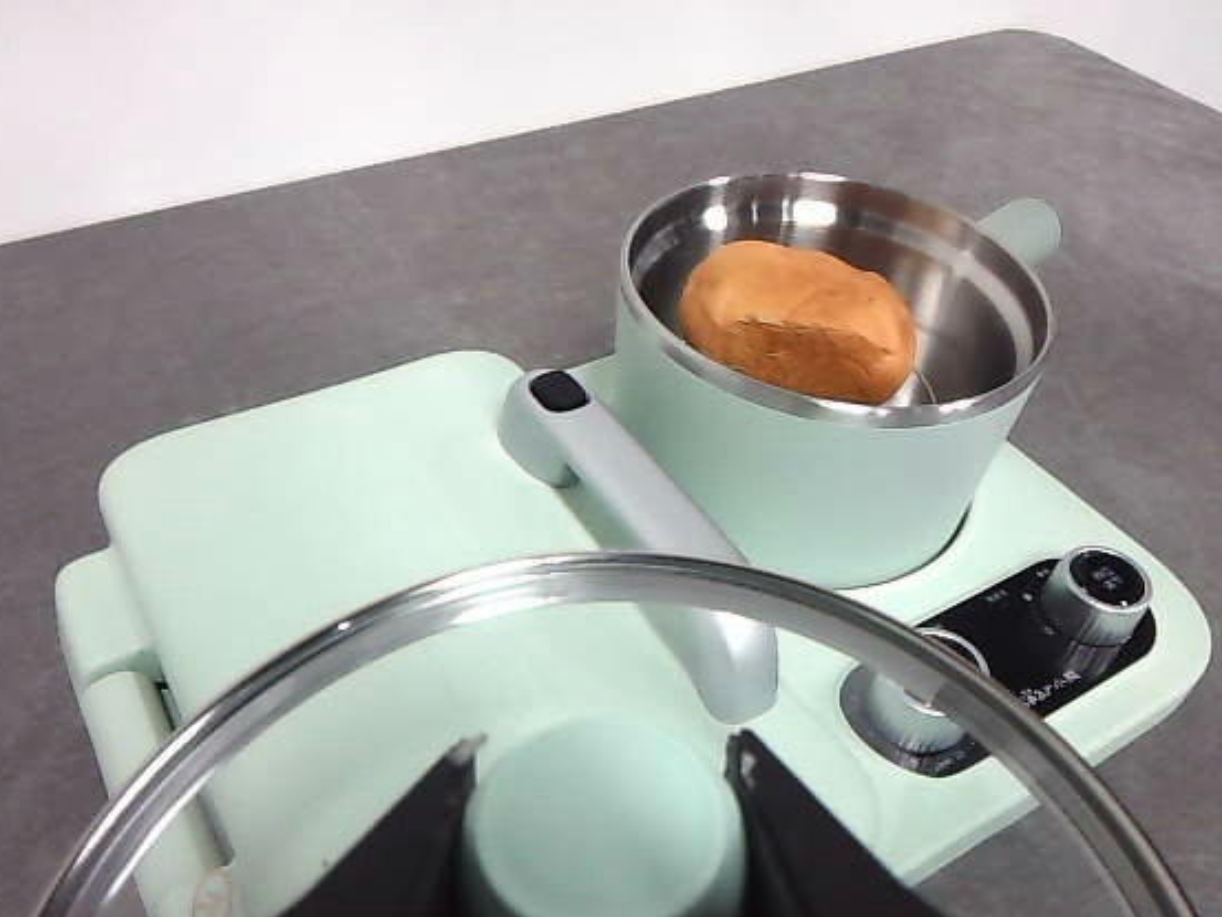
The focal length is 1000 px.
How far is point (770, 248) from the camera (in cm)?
38.1
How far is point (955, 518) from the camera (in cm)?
38.3
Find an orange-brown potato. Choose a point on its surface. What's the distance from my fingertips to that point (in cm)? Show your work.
Where the fingertips would meet: pixel (610, 772), depth ~ 12.3 cm
Orange-brown potato: pixel (796, 323), depth ~ 36.6 cm
Ahead = object depth - fingertip depth = 36.6 - 12.3 = 24.3 cm
Right of the fingertips ~ 7.0 cm
Down from the fingertips ~ -10.6 cm
Straight-line distance = sqrt(ahead**2 + right**2 + down**2) = sqrt(24.3**2 + 7.0**2 + (-10.6)**2) = 27.4 cm
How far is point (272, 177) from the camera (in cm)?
65.9
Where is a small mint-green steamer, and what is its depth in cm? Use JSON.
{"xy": [829, 429], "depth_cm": 32.2}
